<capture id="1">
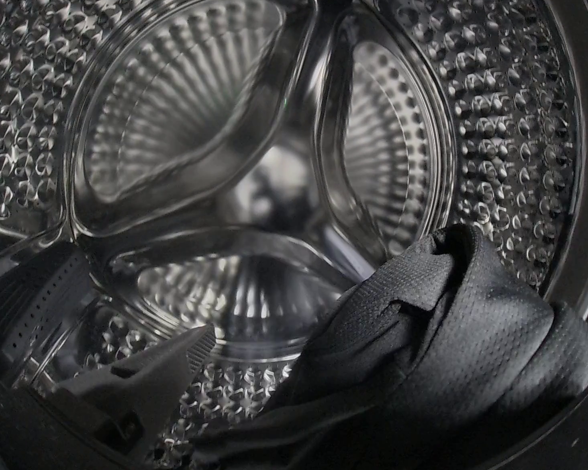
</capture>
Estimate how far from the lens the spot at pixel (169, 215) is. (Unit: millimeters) The spot at pixel (169, 215) appears at a camera distance of 204 millimeters.
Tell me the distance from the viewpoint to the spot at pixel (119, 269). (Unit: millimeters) The estimated depth of the spot at pixel (119, 269) from the camera is 216 millimeters.
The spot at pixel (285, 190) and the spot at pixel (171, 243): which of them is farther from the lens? Given the spot at pixel (285, 190) and the spot at pixel (171, 243), the farther one from the lens is the spot at pixel (171, 243).
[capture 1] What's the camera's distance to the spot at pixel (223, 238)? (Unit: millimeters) The spot at pixel (223, 238) is at a depth of 212 millimeters.
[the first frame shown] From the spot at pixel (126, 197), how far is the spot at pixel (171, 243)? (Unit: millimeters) Measured in 3D, the distance from the spot at pixel (126, 197) to the spot at pixel (171, 243) is 73 millimeters.
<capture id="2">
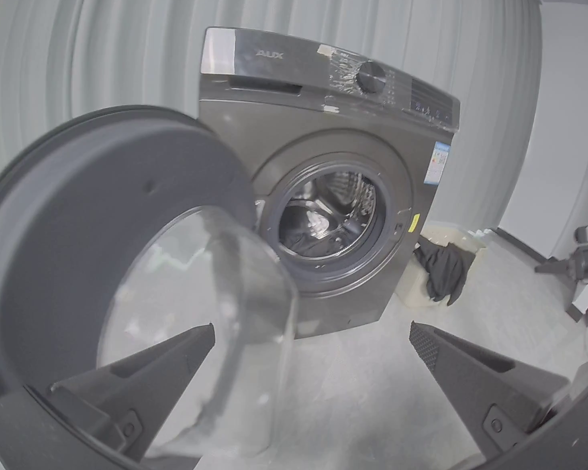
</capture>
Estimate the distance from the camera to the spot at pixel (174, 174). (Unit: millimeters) The distance between the lens and the spot at pixel (174, 174) is 141 millimeters.
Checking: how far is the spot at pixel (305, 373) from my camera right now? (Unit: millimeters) The distance from the camera to the spot at pixel (305, 373) comes out to 617 millimeters.
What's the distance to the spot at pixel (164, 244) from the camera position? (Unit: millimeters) In this image, the depth of the spot at pixel (164, 244) is roughly 146 millimeters.
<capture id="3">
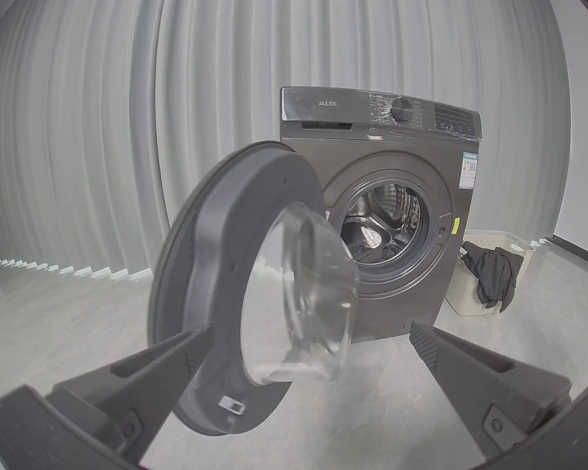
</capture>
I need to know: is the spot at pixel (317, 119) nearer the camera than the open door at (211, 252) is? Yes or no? no
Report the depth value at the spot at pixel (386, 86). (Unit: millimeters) The camera sees the spot at pixel (386, 86) at a depth of 829 millimeters.
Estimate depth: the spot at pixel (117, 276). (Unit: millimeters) Relative to the camera, the spot at pixel (117, 276) sits at a depth of 1121 millimeters.
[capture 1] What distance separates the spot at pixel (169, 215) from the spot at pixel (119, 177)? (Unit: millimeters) The spot at pixel (169, 215) and the spot at pixel (119, 177) are 75 millimeters apart.
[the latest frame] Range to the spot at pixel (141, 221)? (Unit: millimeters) Looking through the camera, the spot at pixel (141, 221) is about 1016 millimeters away.
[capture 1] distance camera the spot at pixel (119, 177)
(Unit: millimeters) Seen from the camera, the spot at pixel (119, 177) lies at a depth of 187 millimeters.
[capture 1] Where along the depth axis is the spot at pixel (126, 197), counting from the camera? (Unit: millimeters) The depth of the spot at pixel (126, 197) is 194 millimeters.
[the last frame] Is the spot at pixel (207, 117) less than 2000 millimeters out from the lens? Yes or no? yes
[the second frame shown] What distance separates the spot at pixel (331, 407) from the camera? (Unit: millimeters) The spot at pixel (331, 407) is at a depth of 521 millimeters.
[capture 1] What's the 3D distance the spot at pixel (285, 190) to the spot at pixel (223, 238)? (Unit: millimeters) As the crow flies, the spot at pixel (285, 190) to the spot at pixel (223, 238) is 84 millimeters.
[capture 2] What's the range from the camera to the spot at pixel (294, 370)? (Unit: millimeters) The spot at pixel (294, 370) sits 624 millimeters from the camera.
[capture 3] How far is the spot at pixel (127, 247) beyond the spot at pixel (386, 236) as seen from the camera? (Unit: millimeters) The depth gap between the spot at pixel (386, 236) and the farther spot at pixel (127, 247) is 198 millimeters.
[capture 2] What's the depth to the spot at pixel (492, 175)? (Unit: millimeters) The spot at pixel (492, 175) has a depth from the camera of 1320 millimeters.
